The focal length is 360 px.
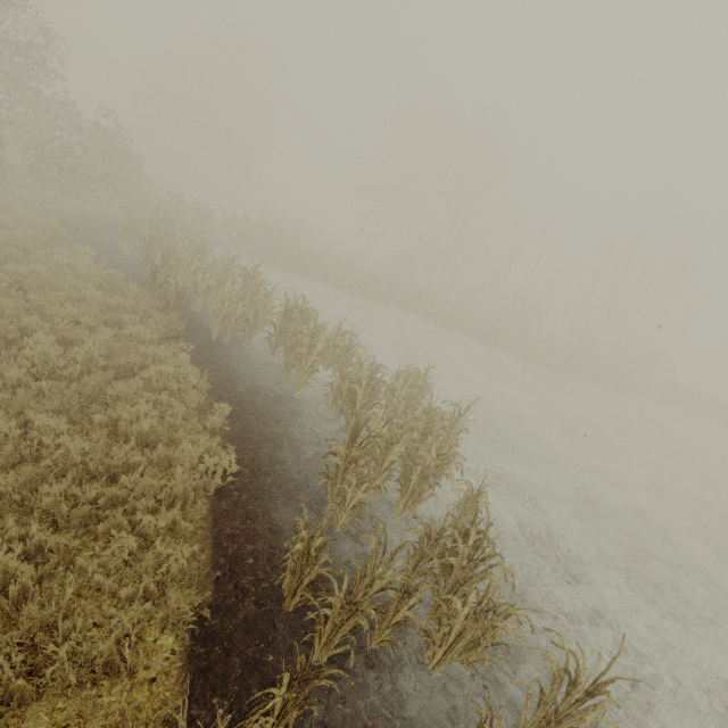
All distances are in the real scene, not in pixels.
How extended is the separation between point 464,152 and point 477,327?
26.6m

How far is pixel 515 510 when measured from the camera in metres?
8.90

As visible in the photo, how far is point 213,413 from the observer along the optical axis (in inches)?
299

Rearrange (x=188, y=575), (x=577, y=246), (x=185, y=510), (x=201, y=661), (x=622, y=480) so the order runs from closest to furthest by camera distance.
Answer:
(x=201, y=661), (x=188, y=575), (x=185, y=510), (x=622, y=480), (x=577, y=246)

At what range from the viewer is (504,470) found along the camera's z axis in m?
10.5

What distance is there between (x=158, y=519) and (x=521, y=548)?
6.95 m

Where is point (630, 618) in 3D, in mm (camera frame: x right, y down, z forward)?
(5216, 4971, 7117)

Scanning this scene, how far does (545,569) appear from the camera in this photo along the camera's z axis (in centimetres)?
742

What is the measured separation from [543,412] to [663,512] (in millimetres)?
5639

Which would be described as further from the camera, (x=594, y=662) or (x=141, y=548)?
(x=594, y=662)

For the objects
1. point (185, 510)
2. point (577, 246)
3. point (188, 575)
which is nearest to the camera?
point (188, 575)

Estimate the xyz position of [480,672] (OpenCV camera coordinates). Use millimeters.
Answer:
(1613, 4272, 5035)

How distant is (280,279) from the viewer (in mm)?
20578

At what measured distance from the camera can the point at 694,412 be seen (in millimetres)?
30984

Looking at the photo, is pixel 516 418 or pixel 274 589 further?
pixel 516 418

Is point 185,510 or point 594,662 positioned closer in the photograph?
point 185,510
